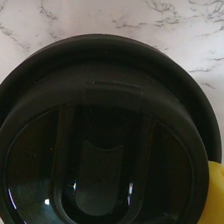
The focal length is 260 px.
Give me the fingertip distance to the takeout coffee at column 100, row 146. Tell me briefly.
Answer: The takeout coffee at column 100, row 146 is located 0.019 m from the end effector's fingertips.
